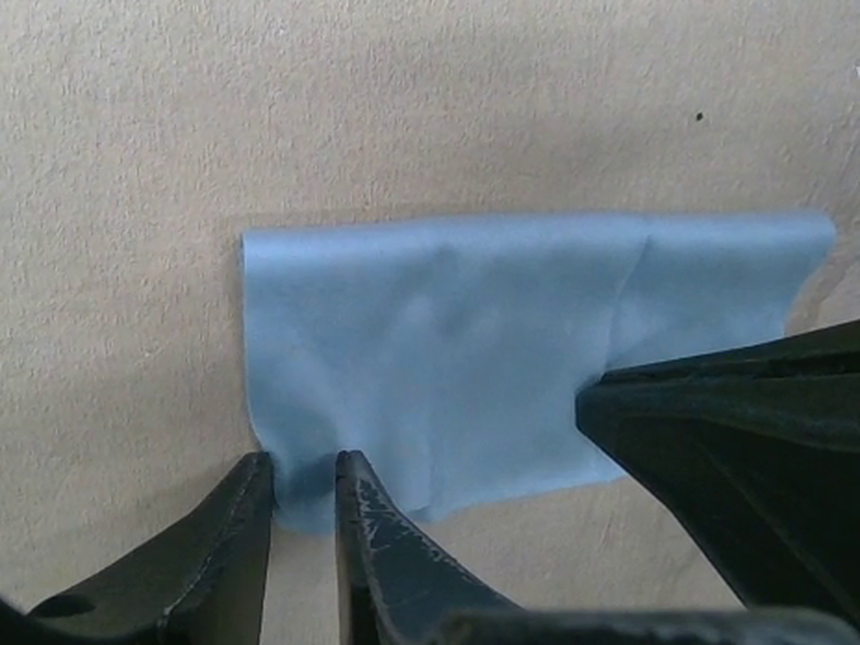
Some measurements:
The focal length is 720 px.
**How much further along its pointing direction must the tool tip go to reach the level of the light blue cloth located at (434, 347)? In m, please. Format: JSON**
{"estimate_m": 0.02}

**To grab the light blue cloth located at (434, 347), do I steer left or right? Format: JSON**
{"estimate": "right"}

